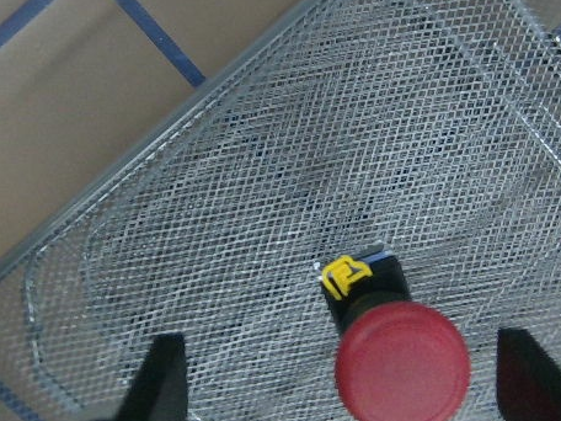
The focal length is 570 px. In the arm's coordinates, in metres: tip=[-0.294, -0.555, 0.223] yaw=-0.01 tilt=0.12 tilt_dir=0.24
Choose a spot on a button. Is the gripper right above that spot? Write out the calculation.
Button: pixel (397, 361)
Where the gripper would land: (279, 209)
Offset right in the image ≈ 0.020 m
Offset up in the image ≈ -0.009 m
Image right, in the arm's axes = (cos(yaw), sin(yaw)) = (cos(-0.01), sin(-0.01)) = (1.000, -0.010)
Image up, in the arm's axes = (-sin(yaw), cos(yaw)) = (0.010, 1.000)
Move = offset right × image right + offset up × image up = 0.020 × (1.000, -0.010) + (-0.009) × (0.010, 1.000) = (0.020, -0.009) m
Goal = tip + move = (-0.294, -0.555) + (0.020, -0.009) = (-0.274, -0.564) m
Distance to move = √(0.020² + (-0.009)²) = 0.022 m
Lined up (within 0.02 m)? 0.022 ≥ 0.02, so no
